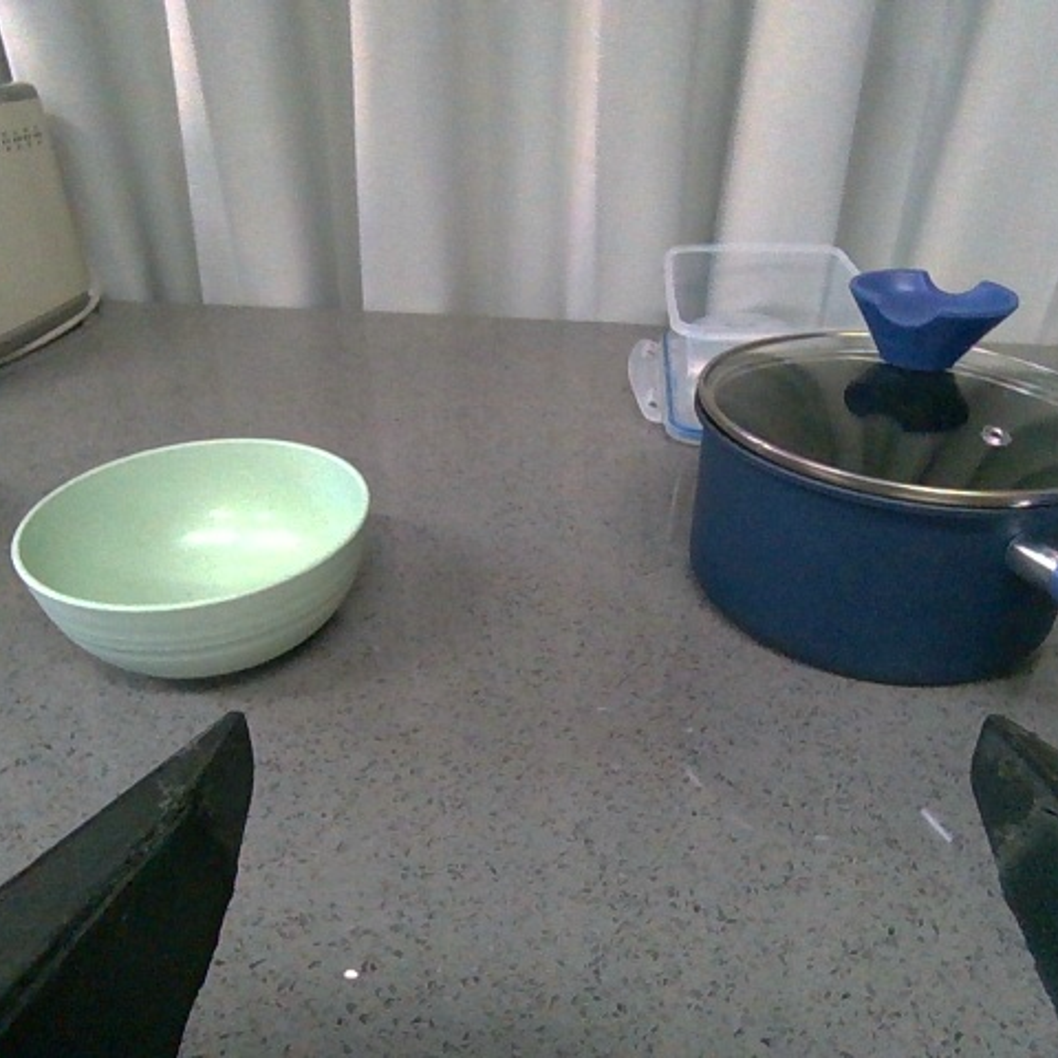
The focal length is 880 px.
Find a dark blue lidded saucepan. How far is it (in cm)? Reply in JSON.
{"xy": [907, 501], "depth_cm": 30.2}
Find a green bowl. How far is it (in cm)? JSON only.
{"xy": [190, 556], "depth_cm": 40.4}
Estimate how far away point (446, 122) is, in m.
0.695
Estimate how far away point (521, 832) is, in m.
0.287
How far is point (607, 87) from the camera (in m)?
0.663
